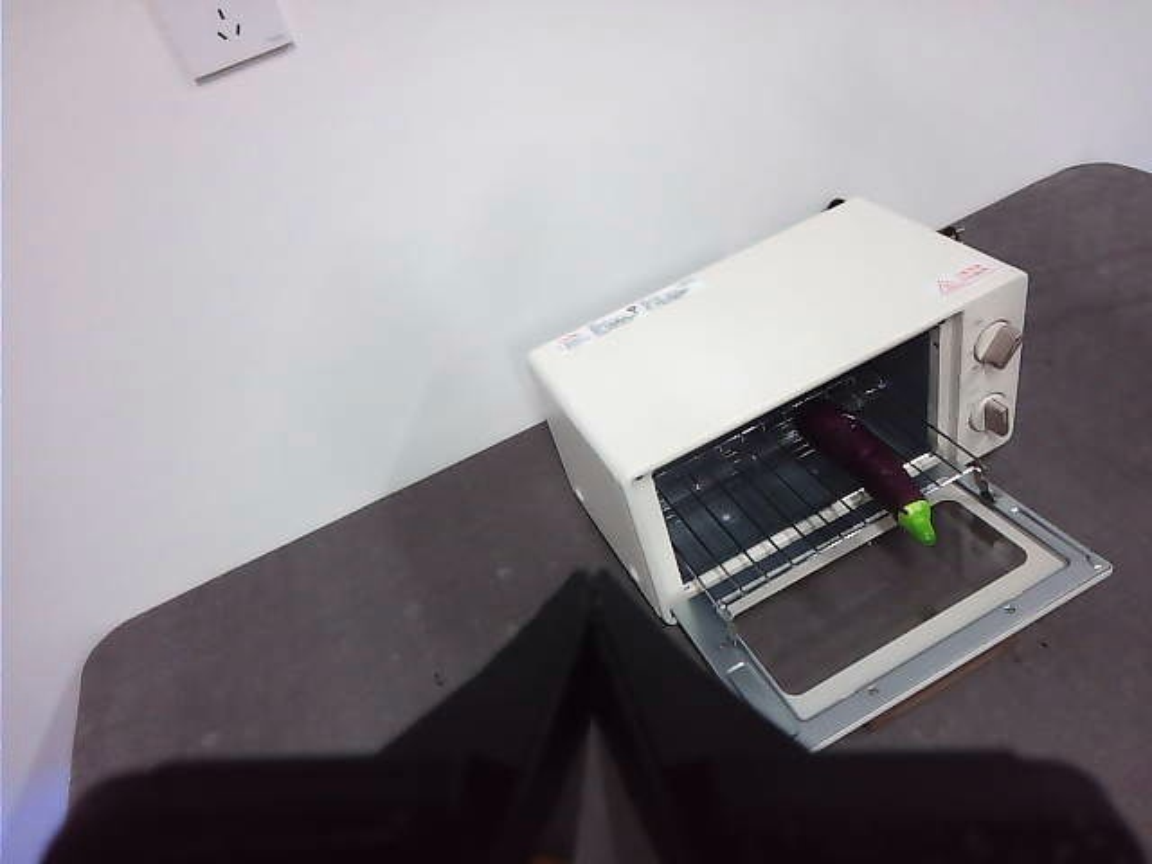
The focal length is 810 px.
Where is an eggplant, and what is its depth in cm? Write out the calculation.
Pixel: (837, 432)
Endpoints: (861, 482), (891, 449)
Size in pixels = sqrt((891 - 861)^2 + (482 - 449)^2) = 45 px
Real size ≈ 3.5 cm
Depth = focal length * real size / size in pixels = 810 * 3.5 / 45 = 63.0 cm
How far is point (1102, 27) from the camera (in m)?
1.024
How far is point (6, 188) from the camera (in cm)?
67.2
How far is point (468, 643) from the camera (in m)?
0.760
